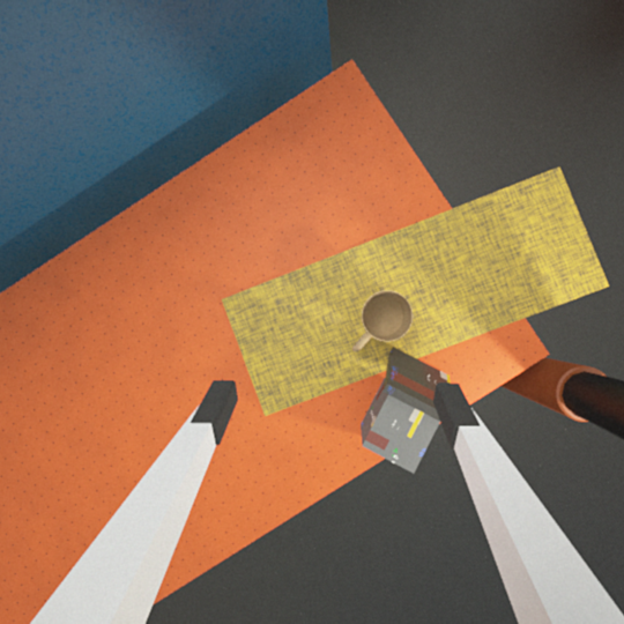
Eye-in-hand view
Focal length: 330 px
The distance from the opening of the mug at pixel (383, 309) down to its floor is 0.061m.
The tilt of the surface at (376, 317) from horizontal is 0 degrees.
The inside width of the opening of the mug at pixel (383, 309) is 0.076m.
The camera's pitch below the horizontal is 83 degrees.
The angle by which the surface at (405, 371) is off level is 66 degrees.
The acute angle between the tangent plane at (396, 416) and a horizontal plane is 0 degrees.
